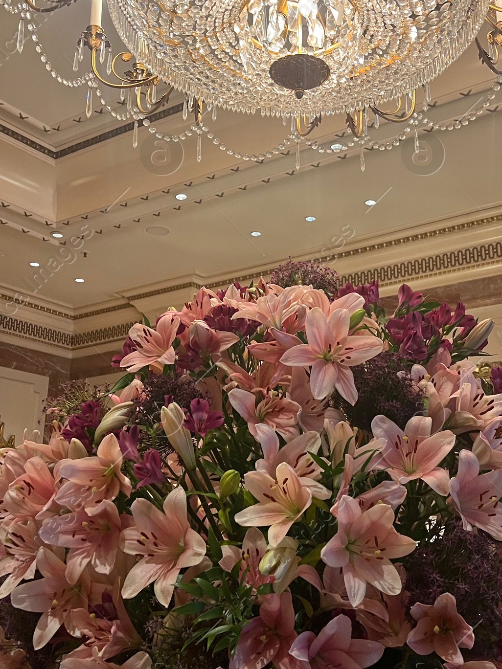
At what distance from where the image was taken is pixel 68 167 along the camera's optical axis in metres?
5.44

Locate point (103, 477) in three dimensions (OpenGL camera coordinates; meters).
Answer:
(-0.12, -0.12, -0.64)

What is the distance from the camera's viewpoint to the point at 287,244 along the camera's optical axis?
6.10 m

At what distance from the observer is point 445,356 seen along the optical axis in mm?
738

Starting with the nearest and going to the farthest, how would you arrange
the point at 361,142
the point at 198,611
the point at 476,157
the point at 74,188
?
the point at 198,611 < the point at 361,142 < the point at 476,157 < the point at 74,188

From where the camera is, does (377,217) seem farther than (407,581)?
Yes

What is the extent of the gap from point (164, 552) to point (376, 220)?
17.3 feet

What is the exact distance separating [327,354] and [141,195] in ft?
15.1

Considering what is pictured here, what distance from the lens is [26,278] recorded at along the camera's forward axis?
687 centimetres

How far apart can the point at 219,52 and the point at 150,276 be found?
16.1ft

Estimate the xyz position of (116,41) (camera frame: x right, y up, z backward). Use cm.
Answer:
(-73, 159, -401)

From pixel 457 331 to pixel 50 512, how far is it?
450 mm

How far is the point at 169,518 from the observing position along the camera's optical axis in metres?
0.59

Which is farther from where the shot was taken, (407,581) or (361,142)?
(361,142)

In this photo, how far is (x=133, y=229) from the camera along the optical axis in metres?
5.63

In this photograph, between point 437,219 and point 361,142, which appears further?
point 437,219

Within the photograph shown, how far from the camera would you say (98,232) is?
18.4ft

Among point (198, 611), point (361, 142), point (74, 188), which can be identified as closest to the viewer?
point (198, 611)

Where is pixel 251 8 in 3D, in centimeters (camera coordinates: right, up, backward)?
(0, 83, -185)

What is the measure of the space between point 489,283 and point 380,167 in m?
1.45

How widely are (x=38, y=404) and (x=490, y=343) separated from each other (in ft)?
14.1

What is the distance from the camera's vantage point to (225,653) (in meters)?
0.58

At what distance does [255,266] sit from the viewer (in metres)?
6.58
